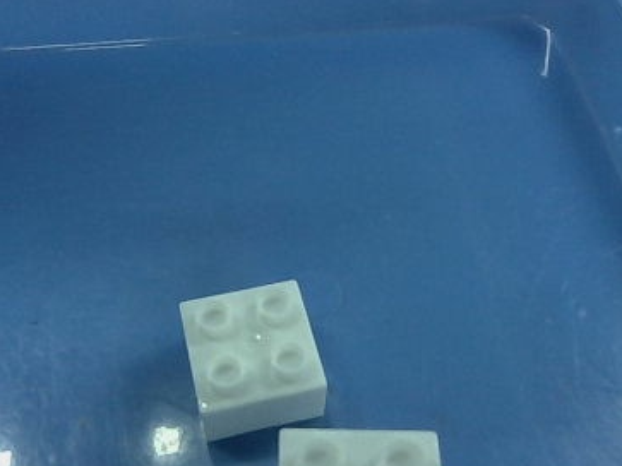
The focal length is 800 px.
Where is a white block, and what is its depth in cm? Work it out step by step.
Pixel: (257, 376)
Edges: (239, 291), (269, 425)
Span in the image = √((269 - 239)² + (425 - 291)²) = 137 px
Physical span ≈ 3.5 cm
Distance = focal length · physical span / span in the image = 800 · 3.5 / 137 = 20.4 cm
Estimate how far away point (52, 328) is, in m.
0.225
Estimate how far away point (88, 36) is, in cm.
29.1
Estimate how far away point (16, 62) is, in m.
0.286
